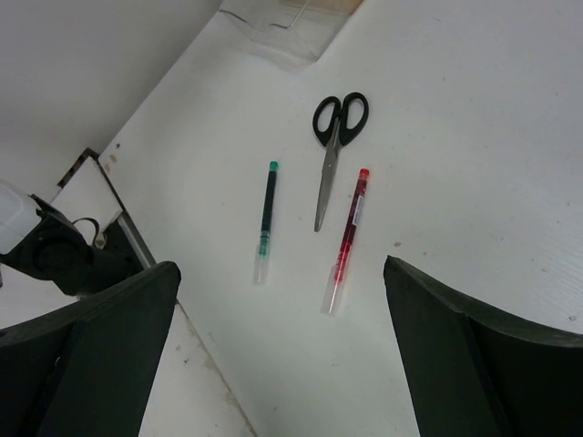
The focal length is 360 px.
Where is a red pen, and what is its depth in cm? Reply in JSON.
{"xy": [339, 270], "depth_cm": 32.6}
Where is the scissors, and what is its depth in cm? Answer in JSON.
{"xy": [337, 137], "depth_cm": 38.2}
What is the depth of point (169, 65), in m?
0.66
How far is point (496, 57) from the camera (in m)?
0.33
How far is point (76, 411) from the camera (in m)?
0.08
